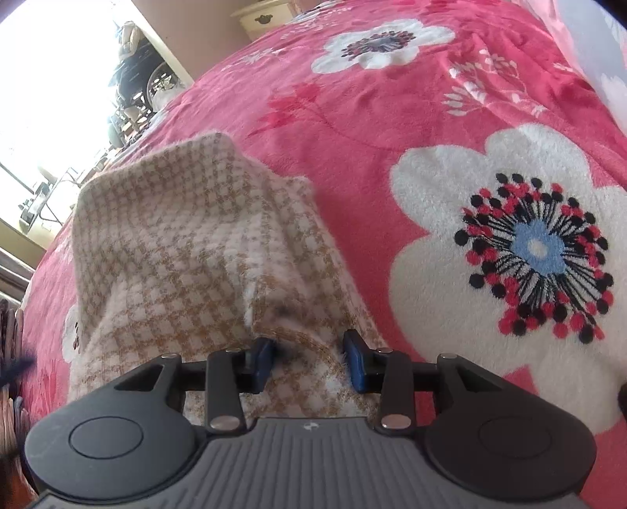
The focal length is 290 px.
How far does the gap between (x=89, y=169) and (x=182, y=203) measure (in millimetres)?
3084

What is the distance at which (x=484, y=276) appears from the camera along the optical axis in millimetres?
163

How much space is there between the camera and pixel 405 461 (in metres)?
0.045

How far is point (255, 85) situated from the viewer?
447 mm

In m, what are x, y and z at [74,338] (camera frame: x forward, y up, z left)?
(0.330, -0.104, 0.358)

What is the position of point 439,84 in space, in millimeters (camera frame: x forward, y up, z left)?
(261, 211, -147)

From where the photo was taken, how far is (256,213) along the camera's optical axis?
0.557 ft

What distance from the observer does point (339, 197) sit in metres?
0.241

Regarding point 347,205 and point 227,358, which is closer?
point 227,358

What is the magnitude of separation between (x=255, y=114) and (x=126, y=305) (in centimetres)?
34.1

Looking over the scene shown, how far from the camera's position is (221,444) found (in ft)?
0.164

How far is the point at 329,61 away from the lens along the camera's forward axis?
389 millimetres

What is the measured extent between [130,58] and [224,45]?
71.5cm

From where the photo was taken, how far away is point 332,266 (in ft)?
0.493

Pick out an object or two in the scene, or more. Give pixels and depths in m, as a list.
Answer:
- checked fleece garment (188, 243): 0.160 m
- bed (392, 117): 0.264 m

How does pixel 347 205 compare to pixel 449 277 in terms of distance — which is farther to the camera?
pixel 347 205

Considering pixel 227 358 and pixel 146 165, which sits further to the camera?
pixel 146 165

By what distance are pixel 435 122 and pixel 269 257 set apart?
0.215m
